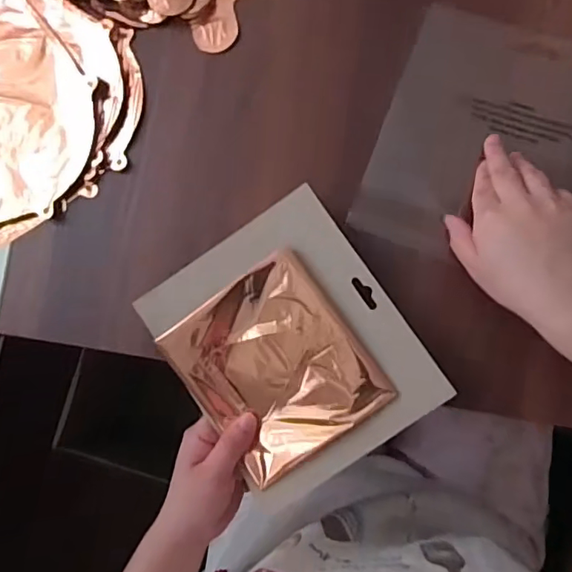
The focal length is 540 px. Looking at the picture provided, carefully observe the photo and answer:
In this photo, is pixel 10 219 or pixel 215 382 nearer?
pixel 215 382

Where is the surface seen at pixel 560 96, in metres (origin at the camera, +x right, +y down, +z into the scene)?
(0.214, -0.148, 0.417)

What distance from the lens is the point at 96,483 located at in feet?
4.64

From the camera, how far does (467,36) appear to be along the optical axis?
435mm

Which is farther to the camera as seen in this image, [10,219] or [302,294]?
[10,219]

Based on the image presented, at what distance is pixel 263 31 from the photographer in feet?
1.49

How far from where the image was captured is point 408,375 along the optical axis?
38.7 centimetres

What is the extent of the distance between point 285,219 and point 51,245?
0.21 metres

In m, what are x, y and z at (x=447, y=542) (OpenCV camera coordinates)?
(0.120, 0.190, 0.390)

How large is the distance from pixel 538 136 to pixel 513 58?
6.8 centimetres

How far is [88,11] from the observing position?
18.55 inches

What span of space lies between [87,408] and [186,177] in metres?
0.63

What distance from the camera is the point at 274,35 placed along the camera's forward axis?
1.483ft

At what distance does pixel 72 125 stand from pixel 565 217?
0.39m

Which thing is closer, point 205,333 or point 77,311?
point 205,333

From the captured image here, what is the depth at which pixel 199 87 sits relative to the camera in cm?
45.8

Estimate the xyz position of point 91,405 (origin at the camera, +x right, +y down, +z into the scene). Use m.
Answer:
(-0.335, 0.206, 0.935)

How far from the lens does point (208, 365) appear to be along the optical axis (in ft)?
1.33

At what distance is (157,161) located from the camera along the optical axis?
45.5cm

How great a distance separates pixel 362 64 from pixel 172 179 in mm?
182

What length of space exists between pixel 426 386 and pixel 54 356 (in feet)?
3.92
